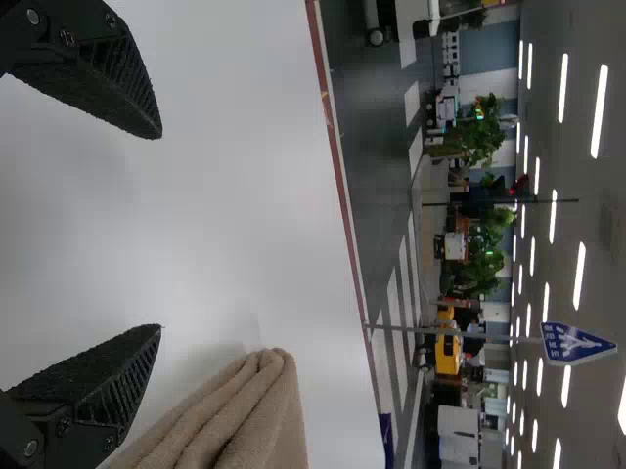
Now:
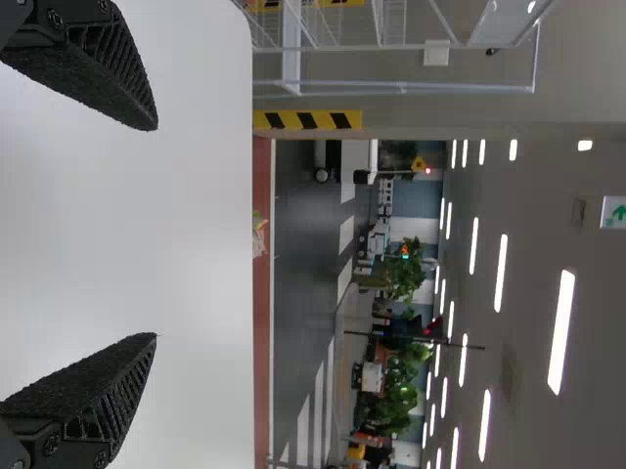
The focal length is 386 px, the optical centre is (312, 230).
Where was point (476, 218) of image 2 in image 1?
[565, 55]
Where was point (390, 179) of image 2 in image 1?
[455, 31]
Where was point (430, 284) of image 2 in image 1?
[511, 144]
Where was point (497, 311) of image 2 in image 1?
[594, 157]
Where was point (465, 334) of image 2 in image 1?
[554, 189]
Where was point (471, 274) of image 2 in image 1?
[561, 122]
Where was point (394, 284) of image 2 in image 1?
[470, 149]
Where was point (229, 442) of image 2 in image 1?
[329, 284]
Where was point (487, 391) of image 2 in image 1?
[582, 244]
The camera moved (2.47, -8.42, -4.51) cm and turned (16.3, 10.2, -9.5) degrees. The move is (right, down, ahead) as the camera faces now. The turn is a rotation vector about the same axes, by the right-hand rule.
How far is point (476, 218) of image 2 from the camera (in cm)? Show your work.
Match in image 1: (565, 55)
Lens distortion: small
With the camera's turn undone = (565, 55) rotated by (-16.3, -10.2, 9.5) degrees = (477, 216)
Shift in y = 216 - 218 = -2 px, too small to triangulate
Depth ≈ 828.2 cm
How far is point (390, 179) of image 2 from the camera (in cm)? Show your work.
Match in image 1: (455, 31)
Lens distortion: small
With the camera's turn undone = (455, 31) rotated by (-16.3, -10.2, 9.5) degrees = (390, 178)
Shift in y = 178 - 179 = -1 px, too small to triangulate
Depth ≈ 1288.5 cm
